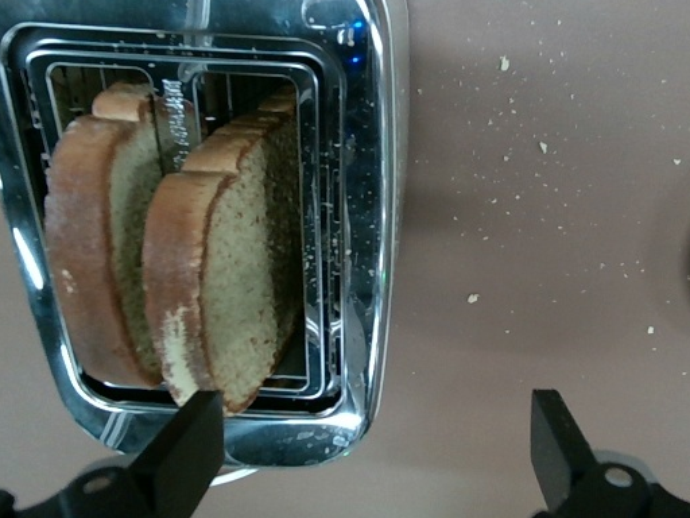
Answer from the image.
1. Counting everything to the gripper's right as seen by the camera, is the toaster one of the things counted?
No
2. If the arm jogs its gripper a bit to the right in the camera image, does that move it away from or toward the toaster?
Away from
